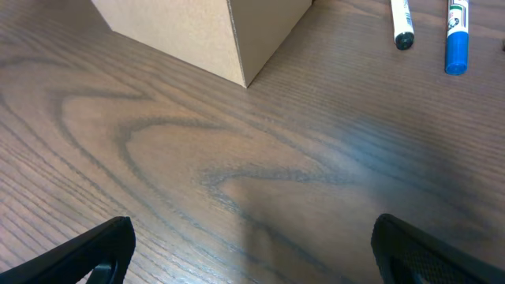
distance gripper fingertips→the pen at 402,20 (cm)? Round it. 25
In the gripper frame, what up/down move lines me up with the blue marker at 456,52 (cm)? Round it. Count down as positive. -5
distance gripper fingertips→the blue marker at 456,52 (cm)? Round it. 24
